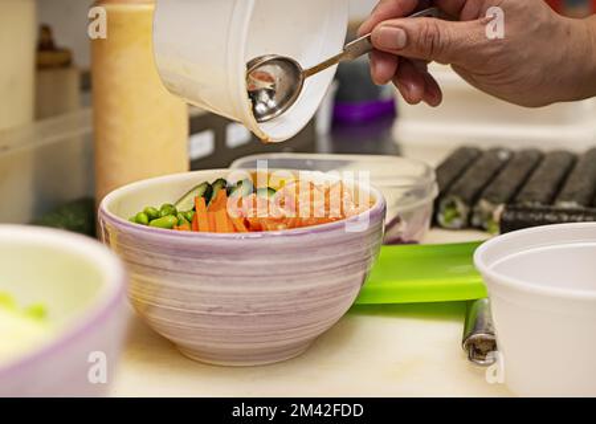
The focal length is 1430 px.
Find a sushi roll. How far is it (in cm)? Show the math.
Pixel: (505, 188)
Endpoints: (476, 227), (534, 149)
Span in the image = √((534 − 476)² + (227 − 149)²) = 97 px
Actual span ≈ 7.9 cm
Distance = focal length × actual span / span in the image = 1430 × 7.9 / 97 = 116.5 cm
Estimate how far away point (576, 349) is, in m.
0.765
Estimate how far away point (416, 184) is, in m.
1.080
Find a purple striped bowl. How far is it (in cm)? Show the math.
Pixel: (237, 276)
Endpoints: (105, 241), (356, 292)
Span in the image = √((356 − 105)² + (292 − 241)²) = 256 px
Actual span ≈ 14.5 cm
Distance = focal length × actual span / span in the image = 1430 × 14.5 / 256 = 81.0 cm
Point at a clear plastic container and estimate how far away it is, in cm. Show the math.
Pixel: (382, 175)
Endpoints: (239, 159), (432, 204)
Span in the image = √((432 − 239)² + (204 − 159)²) = 198 px
Actual span ≈ 14.9 cm
Distance = focal length × actual span / span in the image = 1430 × 14.9 / 198 = 107.6 cm
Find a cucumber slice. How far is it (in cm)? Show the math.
Pixel: (192, 195)
Endpoints: (176, 208), (209, 186)
Span in the image = √((209 − 176)² + (208 − 186)²) = 40 px
Actual span ≈ 2.5 cm
Distance = focal length × actual span / span in the image = 1430 × 2.5 / 40 = 89.4 cm
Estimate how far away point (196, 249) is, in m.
0.796
